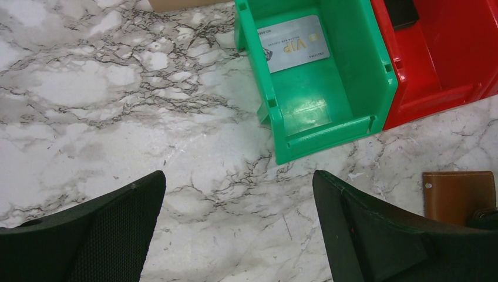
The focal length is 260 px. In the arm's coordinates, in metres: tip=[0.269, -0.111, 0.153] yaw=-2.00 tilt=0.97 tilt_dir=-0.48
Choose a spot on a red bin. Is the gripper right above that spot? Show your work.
Red bin: at (443, 50)
Spot straight below the gripper: (234, 171)
Error right in the picture ≈ 0.245 m
Error up in the picture ≈ 0.141 m
Picture right, in the arm's axes = (cos(yaw), sin(yaw)) = (cos(-2.00), sin(-2.00)) = (-0.416, -0.909)
Picture up, in the arm's axes = (-sin(yaw), cos(yaw)) = (0.909, -0.416)
Move = error right × picture right + error up × picture up = 0.245 × (-0.416, -0.909) + 0.141 × (0.909, -0.416) = (0.026, -0.281) m
New position = tip + move = (0.269, -0.111) + (0.026, -0.281) = (0.295, -0.392) m
Length of the move = √(0.026² + (-0.281)²) = 0.282 m
Lined up (within 0.02 m)? 0.282 ≥ 0.02, so no
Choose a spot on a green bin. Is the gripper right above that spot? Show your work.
Green bin: at (327, 95)
Spot straight below the gripper: (234, 171)
Error right in the picture ≈ 0.110 m
Error up in the picture ≈ 0.090 m
Picture right, in the arm's axes = (cos(yaw), sin(yaw)) = (cos(-2.00), sin(-2.00)) = (-0.416, -0.909)
Picture up, in the arm's axes = (-sin(yaw), cos(yaw)) = (0.909, -0.416)
Move = error right × picture right + error up × picture up = 0.110 × (-0.416, -0.909) + 0.090 × (0.909, -0.416) = (0.036, -0.137) m
New position = tip + move = (0.269, -0.111) + (0.036, -0.137) = (0.305, -0.248) m
Length of the move = √(0.036² + (-0.137)²) = 0.142 m
Lined up (within 0.02 m)? 0.142 ≥ 0.02, so no
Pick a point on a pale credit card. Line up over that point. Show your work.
Pale credit card: at (293, 39)
Spot straight below the gripper: (234, 171)
Error right in the picture ≈ 0.069 m
Error up in the picture ≈ 0.156 m
Picture right, in the arm's axes = (cos(yaw), sin(yaw)) = (cos(-2.00), sin(-2.00)) = (-0.416, -0.909)
Picture up, in the arm's axes = (-sin(yaw), cos(yaw)) = (0.909, -0.416)
Move = error right × picture right + error up × picture up = 0.069 × (-0.416, -0.909) + 0.156 × (0.909, -0.416) = (0.113, -0.128) m
New position = tip + move = (0.269, -0.111) + (0.113, -0.128) = (0.382, -0.239) m
Length of the move = √(0.113² + (-0.128)²) = 0.171 m
Lined up before the move (within 0.02 m)? 0.171 ≥ 0.02, so no
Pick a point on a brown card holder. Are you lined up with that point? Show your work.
Brown card holder: at (458, 191)
Spot straight below the gripper: (234, 171)
Error right in the picture ≈ 0.260 m
Error up in the picture ≈ -0.024 m
Picture right, in the arm's axes = (cos(yaw), sin(yaw)) = (cos(-2.00), sin(-2.00)) = (-0.416, -0.909)
Picture up, in the arm's axes = (-sin(yaw), cos(yaw)) = (0.909, -0.416)
Move = error right × picture right + error up × picture up = 0.260 × (-0.416, -0.909) + (-0.024) × (0.909, -0.416) = (-0.130, -0.226) m
New position = tip + move = (0.269, -0.111) + (-0.130, -0.226) = (0.139, -0.337) m
Length of the move = √((-0.130)² + (-0.226)²) = 0.261 m
Lined up (within 0.02 m)? 0.261 ≥ 0.02, so no
